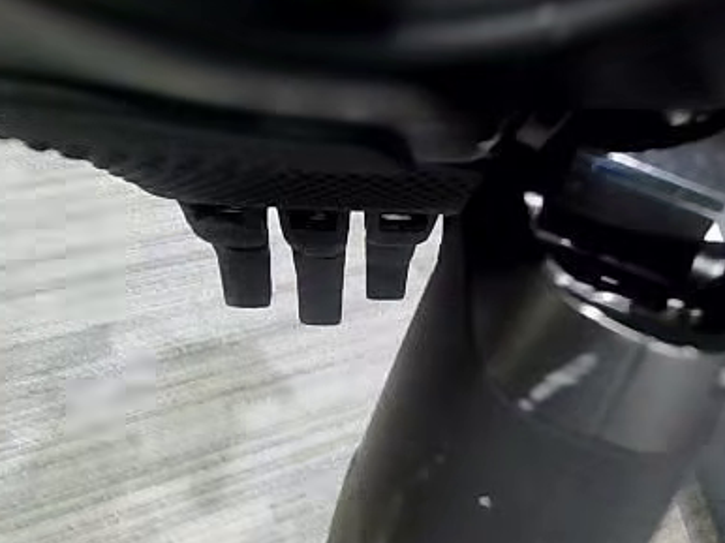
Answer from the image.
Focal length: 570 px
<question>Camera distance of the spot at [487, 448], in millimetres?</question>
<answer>67</answer>
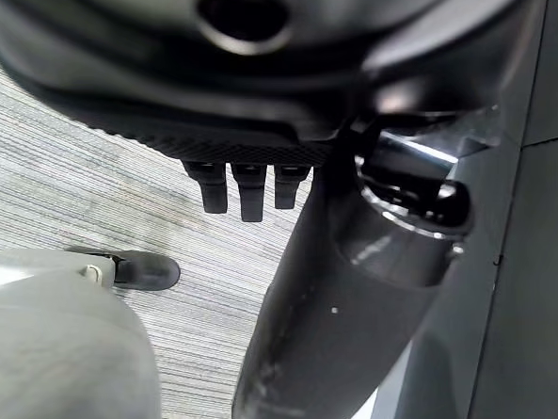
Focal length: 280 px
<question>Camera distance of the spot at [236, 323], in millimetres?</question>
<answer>634</answer>
